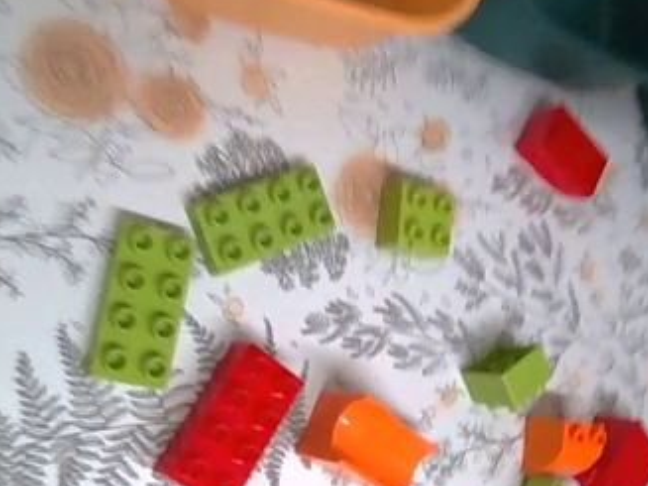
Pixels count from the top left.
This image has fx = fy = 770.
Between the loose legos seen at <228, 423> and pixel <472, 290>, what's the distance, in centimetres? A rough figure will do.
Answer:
Best guess: 16 cm.
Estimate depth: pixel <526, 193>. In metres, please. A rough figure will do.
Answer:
Depth: 0.44 m.
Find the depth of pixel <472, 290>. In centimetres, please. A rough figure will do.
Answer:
Roughly 41 cm.
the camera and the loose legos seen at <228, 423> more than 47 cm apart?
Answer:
No.
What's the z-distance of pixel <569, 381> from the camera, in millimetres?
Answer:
Somewhere near 443 mm.
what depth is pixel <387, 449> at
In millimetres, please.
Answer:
The camera is 345 mm from pixel <387, 449>.
